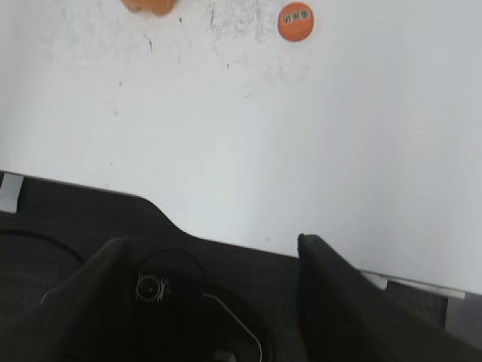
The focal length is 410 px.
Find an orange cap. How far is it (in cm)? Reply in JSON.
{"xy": [296, 17], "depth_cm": 33.1}
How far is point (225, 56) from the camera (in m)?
0.348
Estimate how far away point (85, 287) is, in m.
0.089
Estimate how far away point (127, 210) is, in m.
1.178
